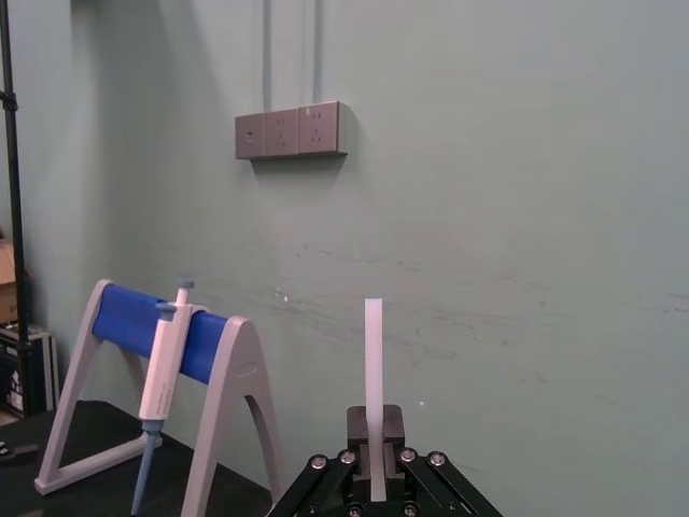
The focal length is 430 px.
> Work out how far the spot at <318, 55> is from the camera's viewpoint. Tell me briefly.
Somewhere near 78.8 centimeters.
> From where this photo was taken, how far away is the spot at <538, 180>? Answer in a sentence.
That's 59.7 centimeters.
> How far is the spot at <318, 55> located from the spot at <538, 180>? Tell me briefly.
~46.6 centimeters
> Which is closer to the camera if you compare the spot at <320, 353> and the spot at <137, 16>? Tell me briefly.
The spot at <320, 353>, by the look of it.
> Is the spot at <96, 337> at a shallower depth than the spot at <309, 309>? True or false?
True.
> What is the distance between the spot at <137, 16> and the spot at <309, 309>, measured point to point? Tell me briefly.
roughly 90.6 centimeters
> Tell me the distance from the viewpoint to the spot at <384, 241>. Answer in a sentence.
It's roughly 74.4 centimeters from the lens.
